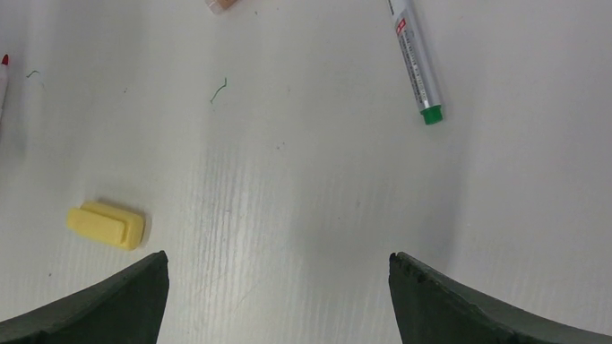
Which side of the frame, left or right, is free of the green-ended pen at [410, 29]?
[1] right
[2] left
Answer:
[2] left
Suppose the green-ended pen at [410, 29] gets bumped leftward in the photo. Does that move it toward the centre?
[1] yes
[2] no
Answer:
[1] yes
